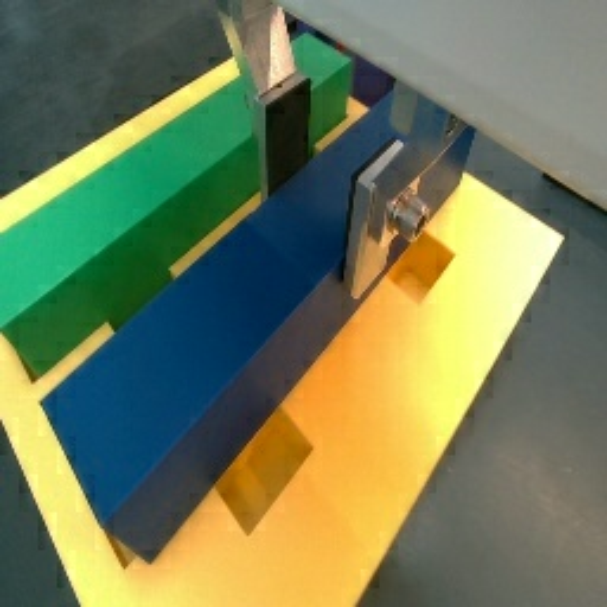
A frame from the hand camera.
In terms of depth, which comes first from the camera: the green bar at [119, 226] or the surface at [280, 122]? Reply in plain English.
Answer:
The surface at [280, 122] is nearer.
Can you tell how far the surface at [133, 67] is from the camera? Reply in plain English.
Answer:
About 314 mm from the camera.
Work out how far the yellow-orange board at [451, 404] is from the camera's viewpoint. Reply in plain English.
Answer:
It's roughly 145 mm from the lens.
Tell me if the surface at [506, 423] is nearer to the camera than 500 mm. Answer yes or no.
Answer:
yes
